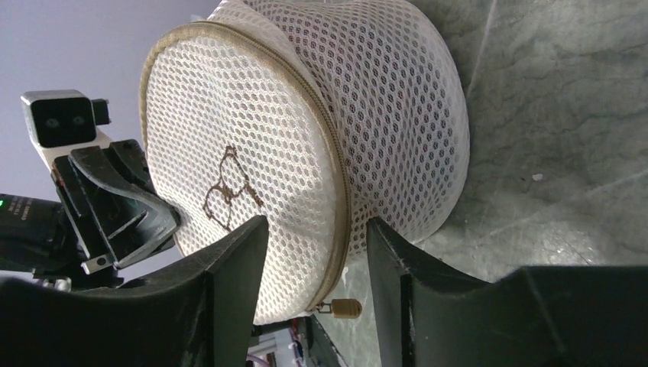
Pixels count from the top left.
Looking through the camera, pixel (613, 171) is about eleven centimetres away.
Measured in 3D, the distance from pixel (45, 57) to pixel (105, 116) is fifty-two centimetres.
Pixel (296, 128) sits thirteen centimetres from the camera.
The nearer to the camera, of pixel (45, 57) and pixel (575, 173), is pixel (575, 173).
